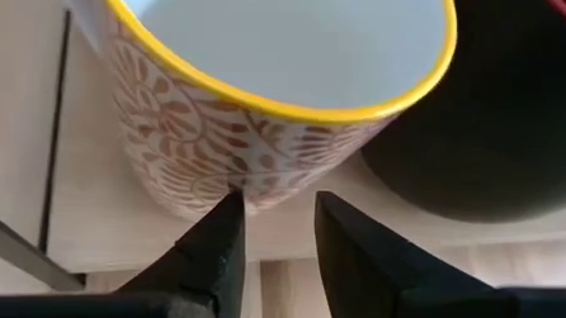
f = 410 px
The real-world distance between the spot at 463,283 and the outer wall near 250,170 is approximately 47 millimetres.
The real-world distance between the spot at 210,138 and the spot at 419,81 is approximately 44 millimetres.
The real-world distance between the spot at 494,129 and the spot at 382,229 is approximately 72 millimetres.
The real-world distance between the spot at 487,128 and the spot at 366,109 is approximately 76 millimetres.
